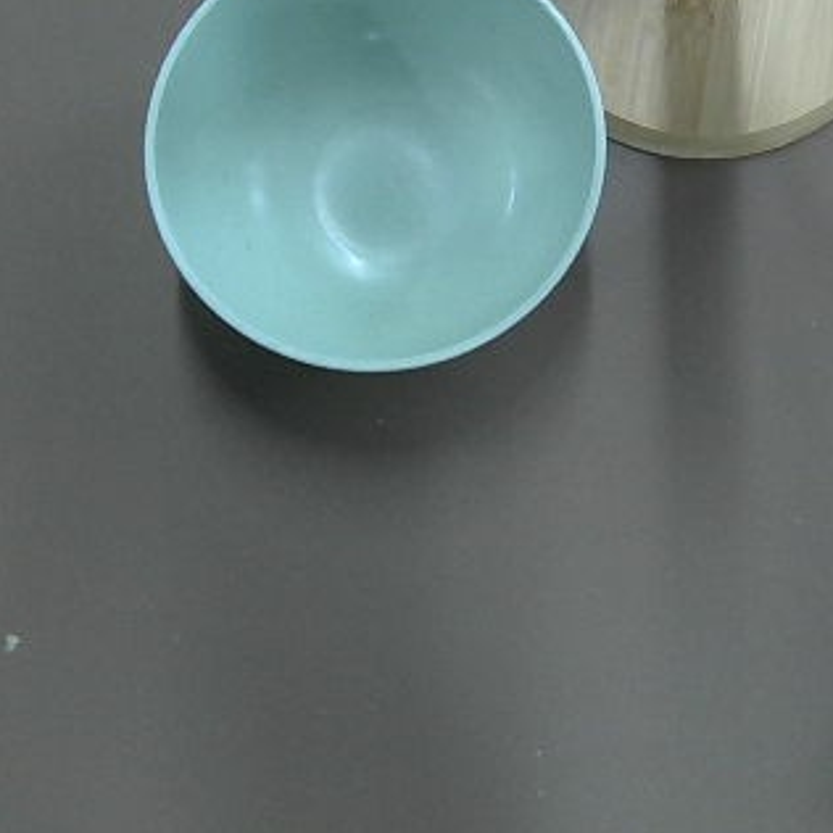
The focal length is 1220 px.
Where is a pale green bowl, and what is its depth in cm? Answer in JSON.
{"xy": [375, 141], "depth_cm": 40.9}
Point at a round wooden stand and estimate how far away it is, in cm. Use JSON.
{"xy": [739, 67], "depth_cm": 41.3}
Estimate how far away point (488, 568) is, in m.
0.39
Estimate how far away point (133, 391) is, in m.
0.40
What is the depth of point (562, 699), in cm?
38.8
